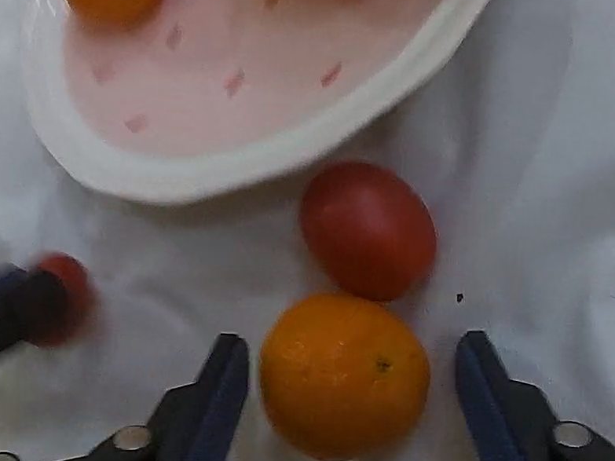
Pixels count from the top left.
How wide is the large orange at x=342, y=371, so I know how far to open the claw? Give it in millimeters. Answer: It measures about 41 millimeters.
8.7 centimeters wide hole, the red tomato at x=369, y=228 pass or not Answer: yep
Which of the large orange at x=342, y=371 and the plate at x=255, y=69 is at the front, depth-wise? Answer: The large orange, by the look of it.
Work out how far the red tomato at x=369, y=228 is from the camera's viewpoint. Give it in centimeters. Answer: I'd estimate 11.6 centimeters.
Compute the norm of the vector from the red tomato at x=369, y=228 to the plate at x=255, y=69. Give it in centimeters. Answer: roughly 7.3 centimeters
